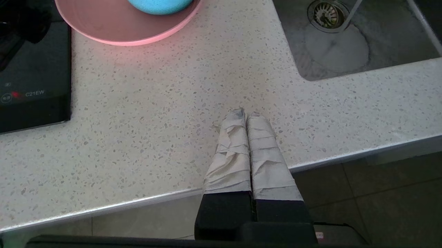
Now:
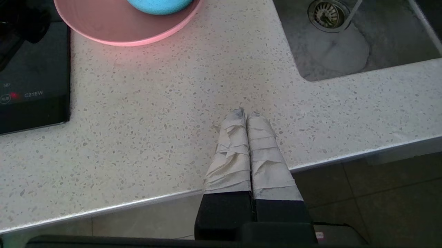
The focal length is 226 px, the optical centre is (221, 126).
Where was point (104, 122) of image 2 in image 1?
[105, 121]
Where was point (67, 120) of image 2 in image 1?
[68, 119]
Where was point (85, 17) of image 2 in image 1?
[85, 17]
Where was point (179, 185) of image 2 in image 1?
[179, 184]
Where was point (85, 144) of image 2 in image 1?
[85, 143]
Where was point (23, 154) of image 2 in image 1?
[25, 153]
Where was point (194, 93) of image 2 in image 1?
[194, 93]
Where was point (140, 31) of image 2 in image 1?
[141, 31]
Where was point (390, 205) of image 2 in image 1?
[389, 205]
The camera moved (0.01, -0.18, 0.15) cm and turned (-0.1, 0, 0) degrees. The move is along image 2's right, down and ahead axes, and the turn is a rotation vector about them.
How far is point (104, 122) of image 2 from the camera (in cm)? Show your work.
In image 1: (105, 121)
Lens distortion: small
Without the rotation = (105, 121) rotated by (0.1, 0, 0) degrees = (105, 121)
Parallax in x = 105 - 104 = 1 px, too small to triangulate
Depth ≈ 27.2 cm
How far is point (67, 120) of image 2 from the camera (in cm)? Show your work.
In image 1: (68, 119)
Lens distortion: small
Without the rotation = (68, 119) rotated by (0.1, 0, 0) degrees = (68, 119)
Parallax in x = 68 - 67 = 1 px, too small to triangulate
Depth ≈ 26.9 cm
